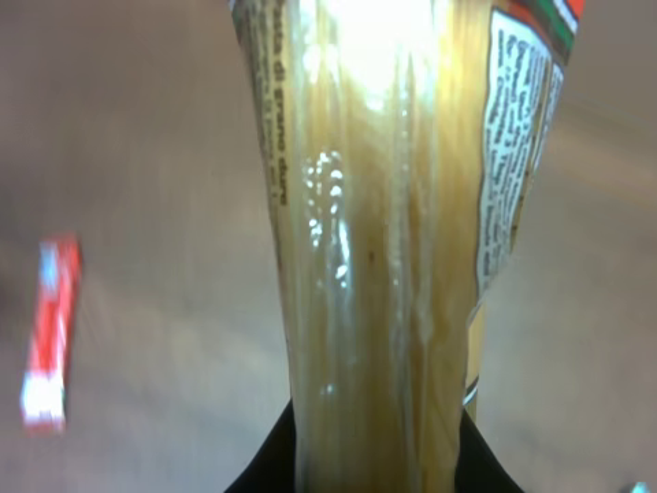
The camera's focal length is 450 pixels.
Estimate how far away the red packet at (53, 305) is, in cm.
41.5
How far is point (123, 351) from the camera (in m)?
0.414
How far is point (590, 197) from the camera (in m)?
0.510
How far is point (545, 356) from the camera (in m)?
0.450
